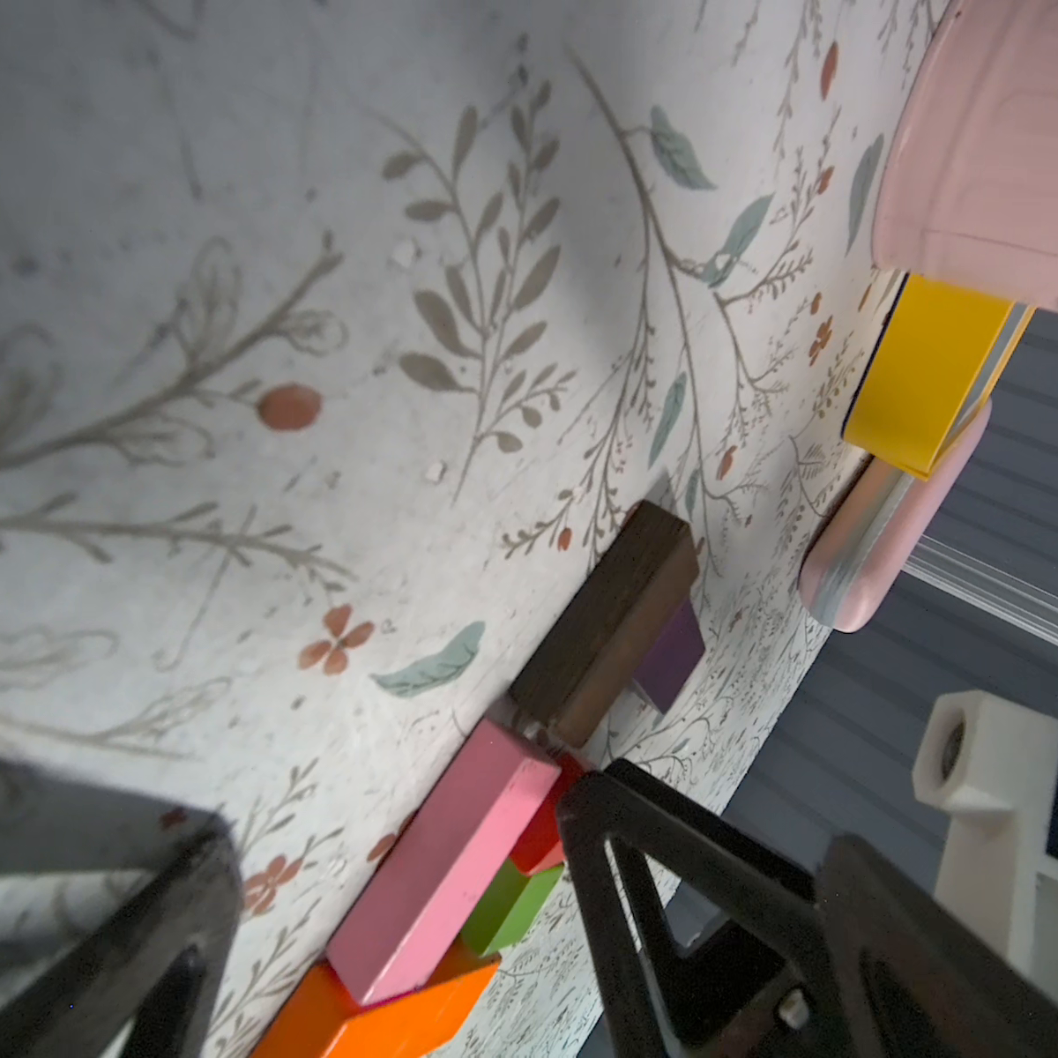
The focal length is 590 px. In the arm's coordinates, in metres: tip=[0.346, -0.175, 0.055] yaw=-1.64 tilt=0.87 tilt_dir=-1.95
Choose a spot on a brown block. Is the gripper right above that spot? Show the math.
Brown block: pixel (565, 689)
Spot straight below the gripper: (384, 720)
Error right in the image ≈ 0.041 m
Error up in the image ≈ -0.021 m, after correcting for the viewing angle (in raw pixels, the point is above the landing spot)
Image right, in the arm's axes = (cos(yaw), sin(yaw)) = (cos(-1.64), sin(-1.64)) = (-0.069, -0.998)
Image up, in the arm's axes = (-sin(yaw), cos(yaw)) = (0.998, -0.069)
Move = error right × image right + error up × image up = 0.041 × (-0.069, -0.998) + (-0.021) × (0.998, -0.069) = (-0.024, -0.039) m
New position = tip + move = (0.346, -0.175) + (-0.024, -0.039) = (0.322, -0.214) m
Length of the move = √((-0.024)² + (-0.039)²) = 0.046 m
Lined up (within 0.02 m)? 0.046 ≥ 0.02, so no
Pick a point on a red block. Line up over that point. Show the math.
Red block: pixel (536, 853)
Spot straight below the gripper: (384, 720)
Error right in the image ≈ 0.023 m
Error up in the image ≈ -0.065 m
Image right, in the arm's axes = (cos(yaw), sin(yaw)) = (cos(-1.64), sin(-1.64)) = (-0.069, -0.998)
Image up, in the arm's axes = (-sin(yaw), cos(yaw)) = (0.998, -0.069)
Move = error right × image right + error up × image up = 0.023 × (-0.069, -0.998) + (-0.065) × (0.998, -0.069) = (-0.066, -0.018) m
New position = tip + move = (0.346, -0.175) + (-0.066, -0.018) = (0.280, -0.193) m
Length of the move = √((-0.066)² + (-0.018)²) = 0.068 m
Lined up before the move (within 0.02 m)? 0.068 ≥ 0.02, so no
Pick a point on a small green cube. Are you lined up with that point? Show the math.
Small green cube: pixel (512, 901)
Spot straight below the gripper: (384, 720)
Error right in the image ≈ 0.018 m
Error up in the image ≈ -0.095 m
Image right, in the arm's axes = (cos(yaw), sin(yaw)) = (cos(-1.64), sin(-1.64)) = (-0.069, -0.998)
Image up, in the arm's axes = (-sin(yaw), cos(yaw)) = (0.998, -0.069)
Move = error right × image right + error up × image up = 0.018 × (-0.069, -0.998) + (-0.095) × (0.998, -0.069) = (-0.096, -0.011) m
New position = tip + move = (0.346, -0.175) + (-0.096, -0.011) = (0.250, -0.186) m
Length of the move = √((-0.096)² + (-0.011)²) = 0.097 m
Lined up (within 0.02 m)? 0.097 ≥ 0.02, so no
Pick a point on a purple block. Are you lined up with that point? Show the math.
Purple block: pixel (666, 670)
Spot straight below the gripper: (384, 720)
Error right in the image ≈ 0.089 m
Error up in the image ≈ -0.059 m, after correcting for the viewing angle (in raw pixels, the point is above the landing spot)
Image right, in the arm's axes = (cos(yaw), sin(yaw)) = (cos(-1.64), sin(-1.64)) = (-0.069, -0.998)
Image up, in the arm's axes = (-sin(yaw), cos(yaw)) = (0.998, -0.069)
Move = error right × image right + error up × image up = 0.089 × (-0.069, -0.998) + (-0.059) × (0.998, -0.069) = (-0.065, -0.085) m
New position = tip + move = (0.346, -0.175) + (-0.065, -0.085) = (0.281, -0.260) m
Length of the move = √((-0.065)² + (-0.085)²) = 0.107 m
Lined up (within 0.02 m)? 0.107 ≥ 0.02, so no
